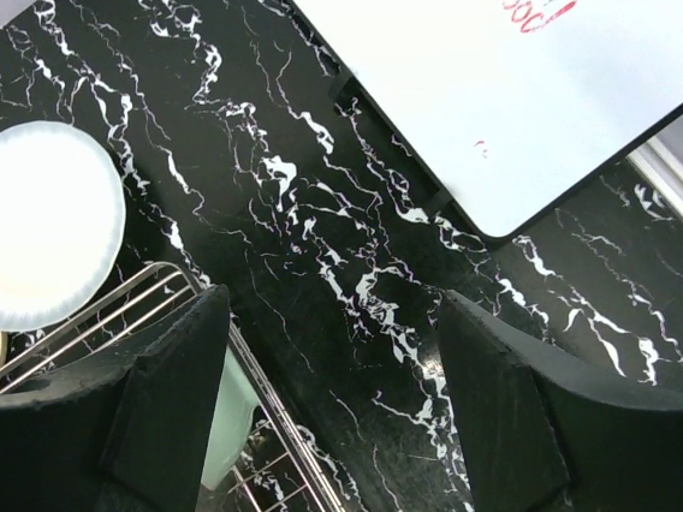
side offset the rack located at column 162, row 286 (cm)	17 left
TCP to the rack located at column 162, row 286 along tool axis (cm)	19
